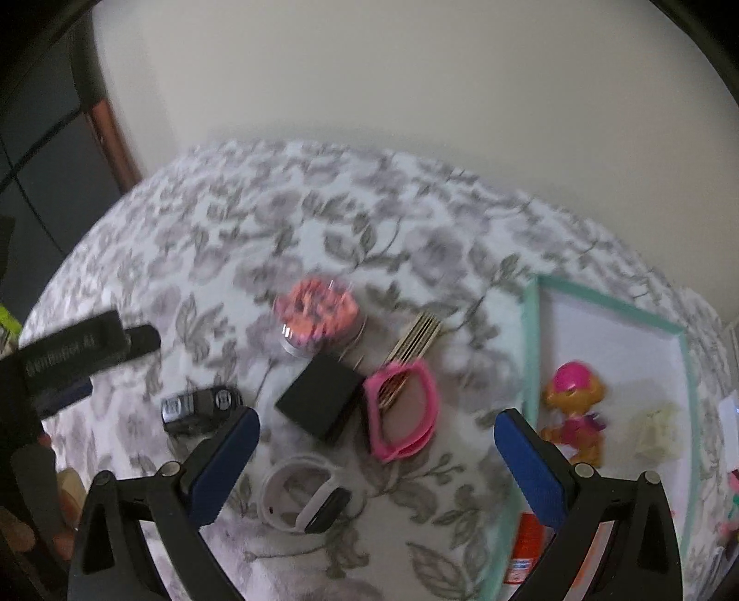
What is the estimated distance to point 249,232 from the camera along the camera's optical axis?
0.967ft

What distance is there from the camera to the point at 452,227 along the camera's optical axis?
286mm

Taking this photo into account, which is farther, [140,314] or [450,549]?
[140,314]

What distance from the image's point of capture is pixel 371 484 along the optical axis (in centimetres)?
16.3

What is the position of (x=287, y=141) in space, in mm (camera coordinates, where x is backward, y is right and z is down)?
(-445, -167, -352)

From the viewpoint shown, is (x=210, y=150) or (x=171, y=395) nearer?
(x=171, y=395)

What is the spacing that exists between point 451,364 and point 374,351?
59 millimetres

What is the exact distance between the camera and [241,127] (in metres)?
0.478

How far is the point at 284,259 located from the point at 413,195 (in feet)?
0.567

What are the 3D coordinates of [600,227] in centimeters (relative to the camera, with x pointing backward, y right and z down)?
(-29.8, 32.9, -14.2)

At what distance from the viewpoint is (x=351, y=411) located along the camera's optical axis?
18.1 centimetres

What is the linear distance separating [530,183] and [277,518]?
0.483m

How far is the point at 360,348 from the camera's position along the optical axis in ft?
0.705

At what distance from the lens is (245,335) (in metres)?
0.223

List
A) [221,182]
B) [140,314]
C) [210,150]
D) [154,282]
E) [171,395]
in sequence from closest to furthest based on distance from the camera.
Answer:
[171,395]
[140,314]
[154,282]
[221,182]
[210,150]

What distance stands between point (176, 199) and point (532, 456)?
1.813 ft

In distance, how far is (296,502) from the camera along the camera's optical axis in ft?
0.511

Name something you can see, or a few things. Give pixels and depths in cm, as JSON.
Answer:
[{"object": "black box", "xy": [319, 400], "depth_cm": 16.6}, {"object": "pink helmet", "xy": [572, 377], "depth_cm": 15.7}]
